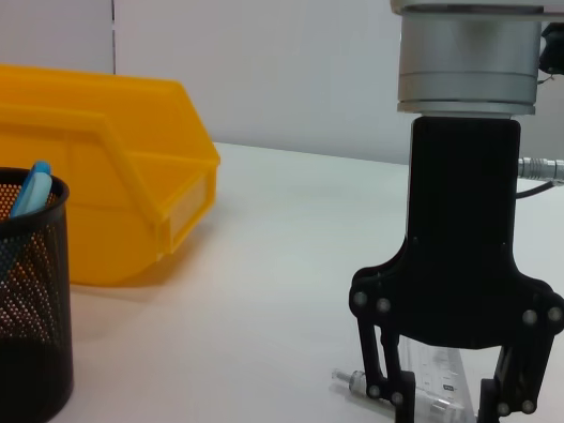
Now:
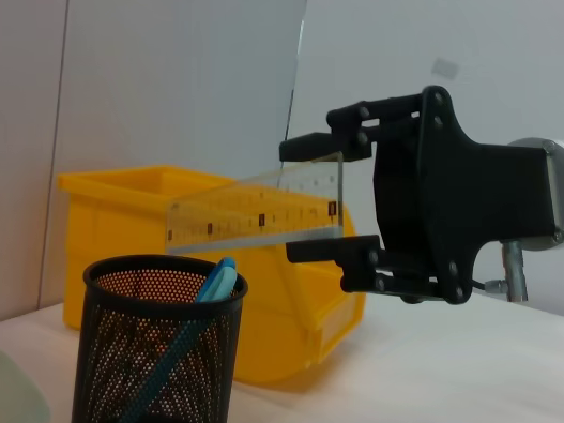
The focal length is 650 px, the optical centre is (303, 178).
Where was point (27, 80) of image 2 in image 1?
out of view
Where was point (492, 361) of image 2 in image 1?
[347, 219]
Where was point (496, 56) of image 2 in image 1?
out of view
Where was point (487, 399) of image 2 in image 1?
[343, 257]
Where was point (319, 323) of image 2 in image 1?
[165, 214]
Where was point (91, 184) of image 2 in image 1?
out of view
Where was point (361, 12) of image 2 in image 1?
out of view
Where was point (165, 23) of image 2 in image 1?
out of view
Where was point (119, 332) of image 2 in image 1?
out of view
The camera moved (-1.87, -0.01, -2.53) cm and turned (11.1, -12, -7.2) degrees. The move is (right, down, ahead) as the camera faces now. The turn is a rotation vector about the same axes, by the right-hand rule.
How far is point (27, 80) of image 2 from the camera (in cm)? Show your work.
Match in image 1: out of view, so can't triangulate
Estimated depth ≈ 49.9 cm
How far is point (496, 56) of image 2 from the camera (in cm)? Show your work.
Match in image 1: out of view, so can't triangulate
Estimated depth ≈ 79.8 cm
